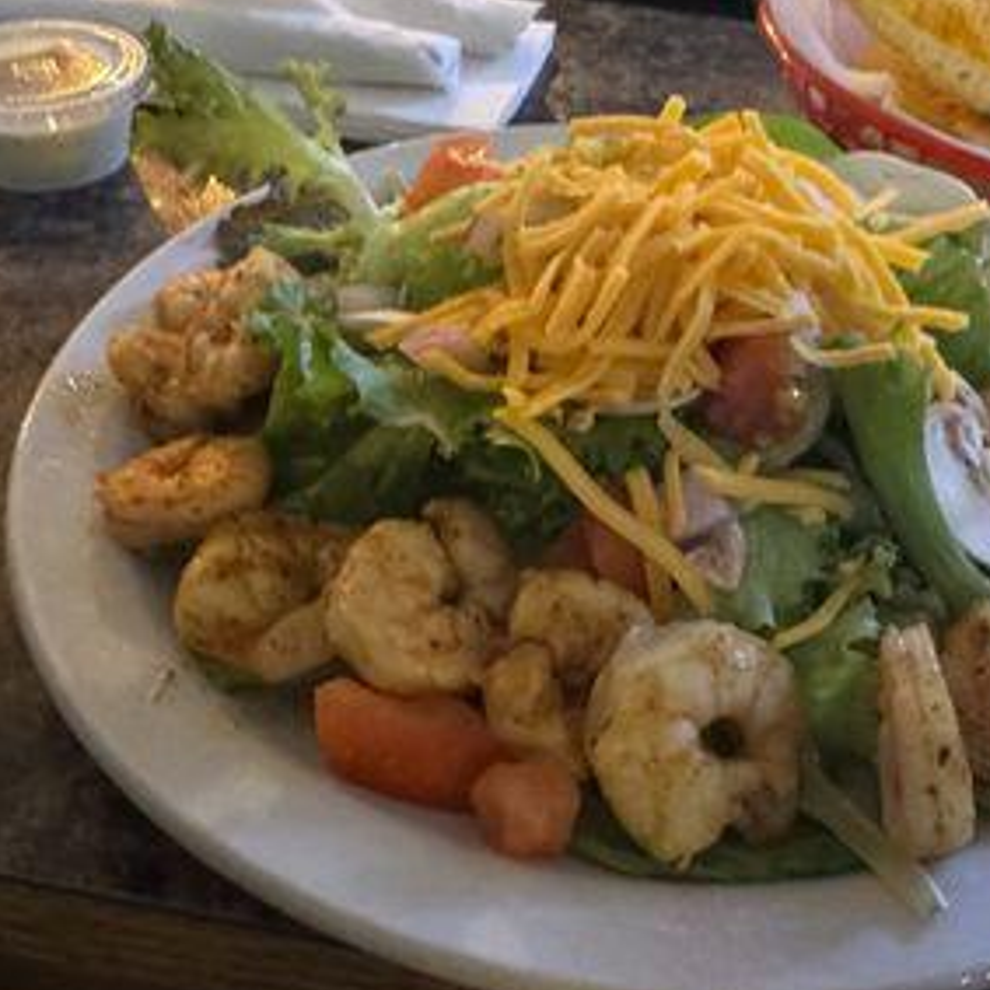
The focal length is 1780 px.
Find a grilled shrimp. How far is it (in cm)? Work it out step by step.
Location: (697, 736)
Edges: (676, 624), (711, 841)
Span in the image = sqrt((711 - 676)**2 + (841 - 624)**2) = 220 px
True span ~ 4.7 cm
Distance from the camera = focal length * true span / span in the image = 1780 * 4.7 / 220 = 38.0 cm
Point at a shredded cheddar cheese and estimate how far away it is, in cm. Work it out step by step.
Location: (673, 295)
Edges: (379, 344), (981, 218)
Span in the image = sqrt((981 - 379)**2 + (344 - 218)**2) = 615 px
True span ~ 15.0 cm
Distance from the camera = focal length * true span / span in the image = 1780 * 15.0 / 615 = 43.4 cm
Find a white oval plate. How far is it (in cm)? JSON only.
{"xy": [575, 907], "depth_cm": 35.7}
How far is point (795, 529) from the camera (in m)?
0.429
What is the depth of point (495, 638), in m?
0.404
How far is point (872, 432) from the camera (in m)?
0.437
